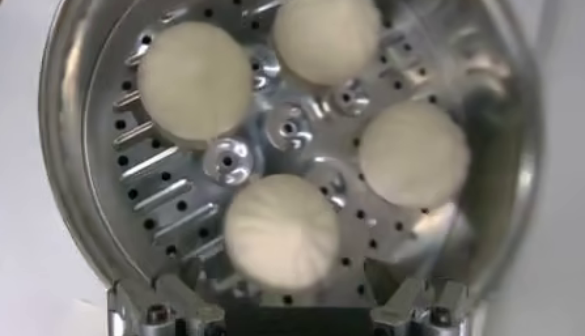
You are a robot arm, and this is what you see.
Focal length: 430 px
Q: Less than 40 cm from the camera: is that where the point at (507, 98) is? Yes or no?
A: Yes.
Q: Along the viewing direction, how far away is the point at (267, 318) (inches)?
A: Close to 6.5 in.
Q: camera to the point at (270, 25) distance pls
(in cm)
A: The camera is 32.0 cm from the point at (270, 25).
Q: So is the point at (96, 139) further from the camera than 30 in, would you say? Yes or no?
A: No.
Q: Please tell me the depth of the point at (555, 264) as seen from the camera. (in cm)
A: Its depth is about 49.5 cm.
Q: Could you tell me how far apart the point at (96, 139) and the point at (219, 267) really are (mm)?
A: Estimated: 118 mm.
